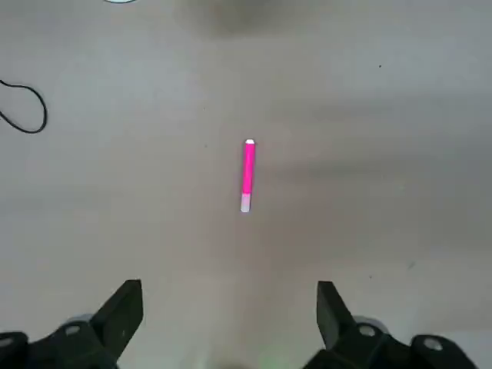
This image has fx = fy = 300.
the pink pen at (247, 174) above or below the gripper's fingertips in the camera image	above
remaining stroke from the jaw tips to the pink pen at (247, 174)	38.3cm
